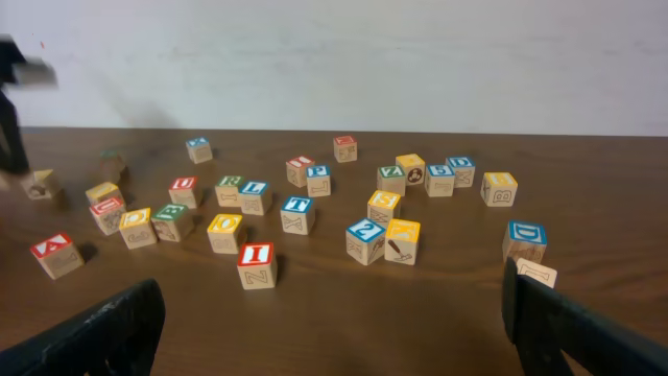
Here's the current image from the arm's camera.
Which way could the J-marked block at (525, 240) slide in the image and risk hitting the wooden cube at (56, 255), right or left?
Left

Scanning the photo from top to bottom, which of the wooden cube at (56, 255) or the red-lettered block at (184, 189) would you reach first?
The red-lettered block

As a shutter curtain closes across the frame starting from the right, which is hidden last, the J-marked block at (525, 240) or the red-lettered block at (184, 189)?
The red-lettered block

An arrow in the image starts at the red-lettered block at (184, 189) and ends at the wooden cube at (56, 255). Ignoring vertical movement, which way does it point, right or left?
Left

